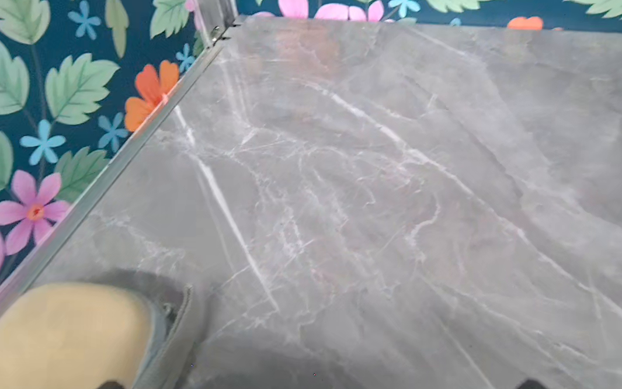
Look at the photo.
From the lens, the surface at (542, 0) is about 36.8 cm away.
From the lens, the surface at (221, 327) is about 21.0 cm away.
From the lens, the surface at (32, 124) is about 30.0 cm away.
